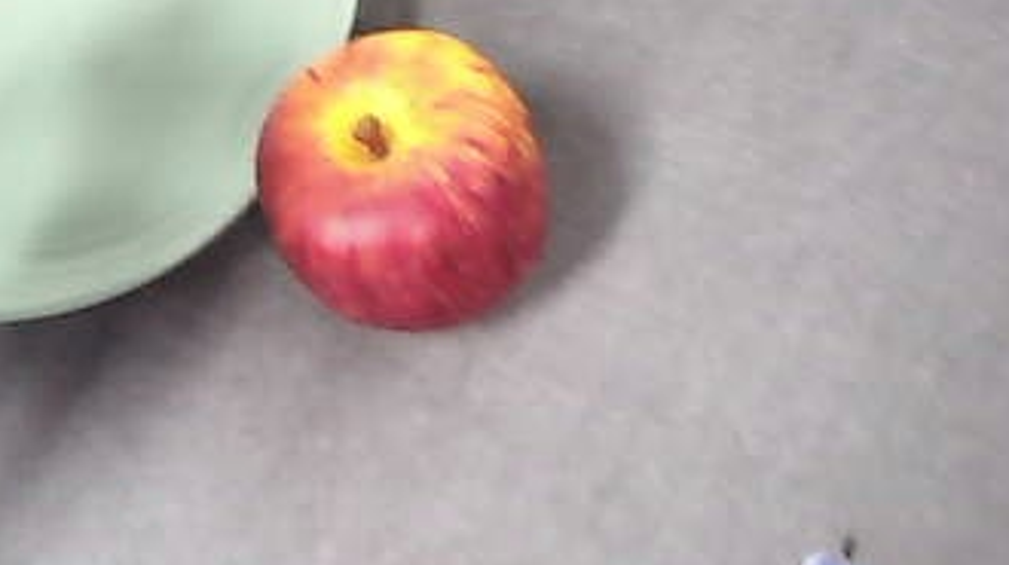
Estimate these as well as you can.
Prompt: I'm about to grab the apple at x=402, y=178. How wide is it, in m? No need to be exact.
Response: It measures about 0.07 m.

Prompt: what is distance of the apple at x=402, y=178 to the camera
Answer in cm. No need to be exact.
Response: I'd estimate 32 cm.

